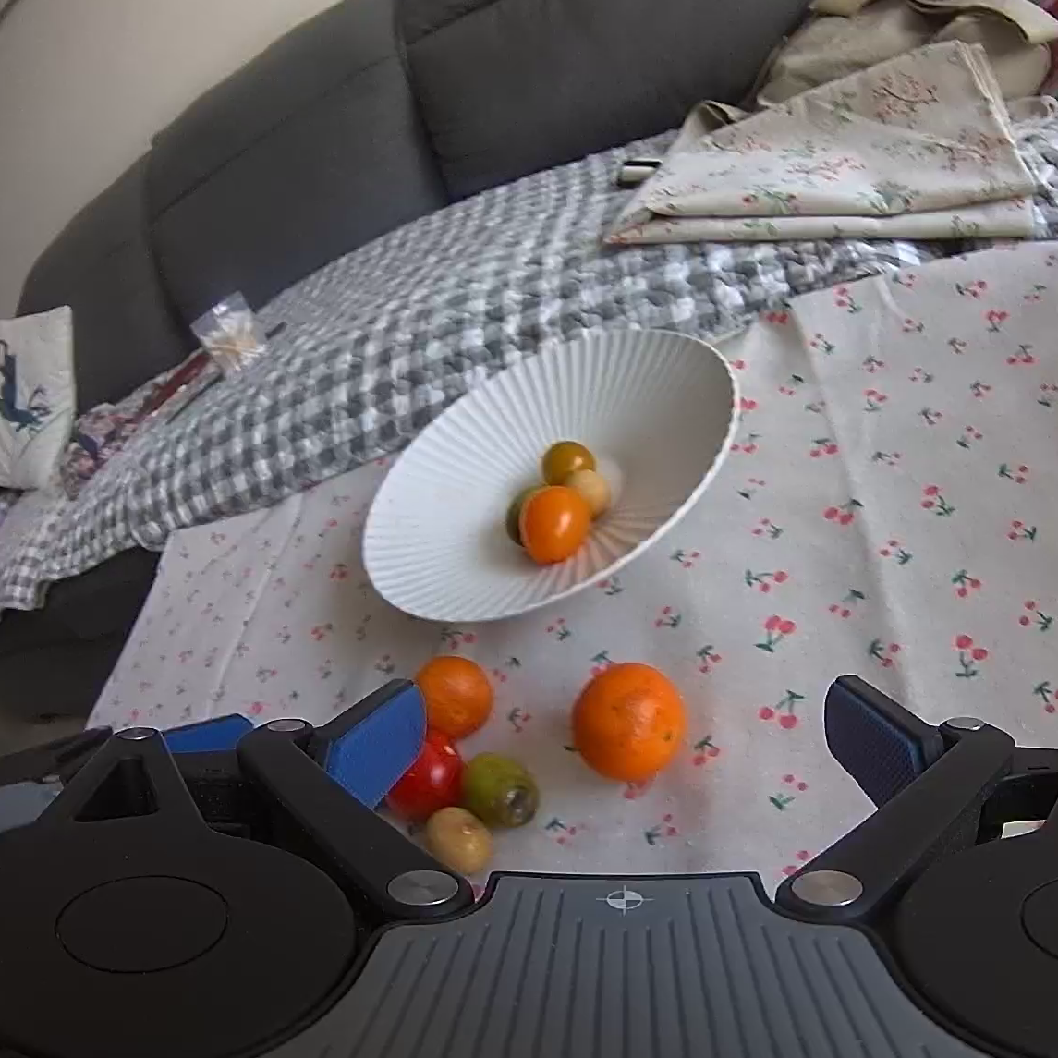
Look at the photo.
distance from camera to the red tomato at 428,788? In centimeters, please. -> ~25.3 centimeters
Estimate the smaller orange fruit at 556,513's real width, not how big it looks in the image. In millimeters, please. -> ~36 millimeters
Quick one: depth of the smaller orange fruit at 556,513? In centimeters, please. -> ~31.9 centimeters
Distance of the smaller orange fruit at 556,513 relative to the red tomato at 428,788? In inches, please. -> ~5.4 inches
